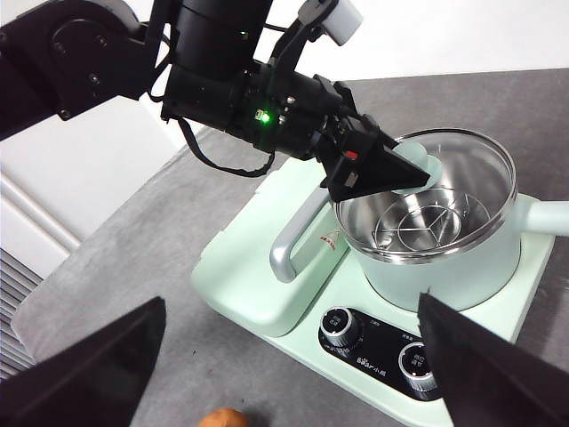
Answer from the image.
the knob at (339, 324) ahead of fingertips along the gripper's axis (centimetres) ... 21.4
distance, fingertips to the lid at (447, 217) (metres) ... 0.305
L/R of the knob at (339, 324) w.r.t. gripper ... right
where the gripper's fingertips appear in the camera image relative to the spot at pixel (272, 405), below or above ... above
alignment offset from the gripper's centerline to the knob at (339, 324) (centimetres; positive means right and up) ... [4.5, -16.6]
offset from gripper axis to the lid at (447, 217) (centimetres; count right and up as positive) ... [15.0, -7.3]
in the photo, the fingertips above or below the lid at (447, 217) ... below
